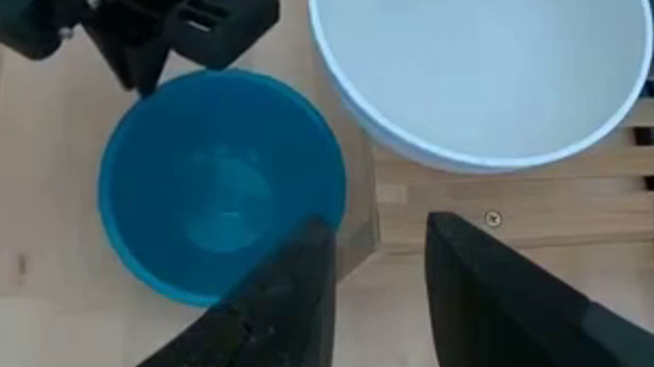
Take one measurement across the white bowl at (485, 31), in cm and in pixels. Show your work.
Actual span ≈ 14.8 cm
Edges: (311, 16), (648, 16)
Span in the image = 648 - 311 = 337 px
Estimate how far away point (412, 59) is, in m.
0.34
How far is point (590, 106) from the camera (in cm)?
29.8
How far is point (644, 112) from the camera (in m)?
0.36
